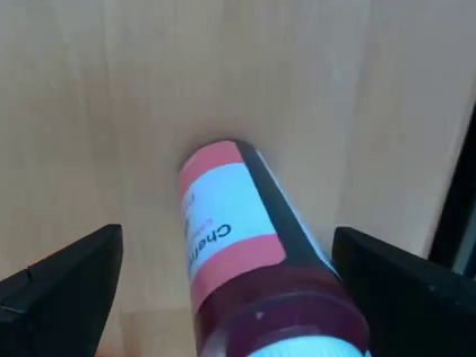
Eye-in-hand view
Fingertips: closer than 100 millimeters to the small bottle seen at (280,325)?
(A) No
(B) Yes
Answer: (B)
